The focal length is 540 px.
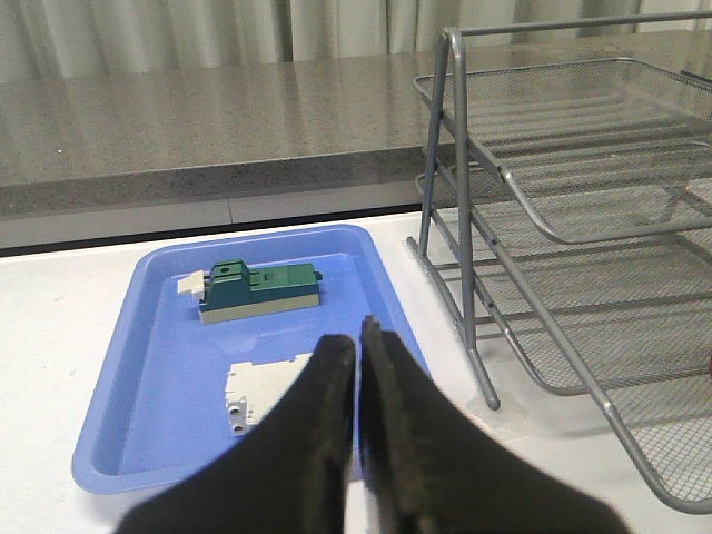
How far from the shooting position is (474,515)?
60 millimetres

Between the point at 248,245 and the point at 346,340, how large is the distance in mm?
533

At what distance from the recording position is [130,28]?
3.691 ft

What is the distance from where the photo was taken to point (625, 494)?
14.52 inches

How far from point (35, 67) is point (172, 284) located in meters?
0.885

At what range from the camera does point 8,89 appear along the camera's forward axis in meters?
1.109

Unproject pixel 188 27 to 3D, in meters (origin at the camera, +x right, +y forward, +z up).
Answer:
(-0.356, 1.164, 0.455)

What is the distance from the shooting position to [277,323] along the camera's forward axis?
0.541 meters

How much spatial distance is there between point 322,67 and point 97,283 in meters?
0.702

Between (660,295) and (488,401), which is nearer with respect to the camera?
(488,401)

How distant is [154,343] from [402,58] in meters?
0.877

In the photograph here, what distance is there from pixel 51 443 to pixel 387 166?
0.467 meters

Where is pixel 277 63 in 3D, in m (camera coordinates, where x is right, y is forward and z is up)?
(-0.172, 1.189, 0.387)

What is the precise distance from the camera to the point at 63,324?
564 millimetres

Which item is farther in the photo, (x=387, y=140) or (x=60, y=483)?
(x=387, y=140)

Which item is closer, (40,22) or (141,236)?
(141,236)

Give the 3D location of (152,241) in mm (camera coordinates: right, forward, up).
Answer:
(-264, 708, 1)

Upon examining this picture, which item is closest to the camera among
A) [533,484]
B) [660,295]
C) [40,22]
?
[533,484]

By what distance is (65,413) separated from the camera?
455 millimetres

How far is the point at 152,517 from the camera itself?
0.059m

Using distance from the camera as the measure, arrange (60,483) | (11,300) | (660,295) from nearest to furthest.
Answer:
(60,483) → (660,295) → (11,300)

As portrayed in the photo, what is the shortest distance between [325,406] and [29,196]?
0.692 m

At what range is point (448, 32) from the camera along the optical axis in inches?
16.57
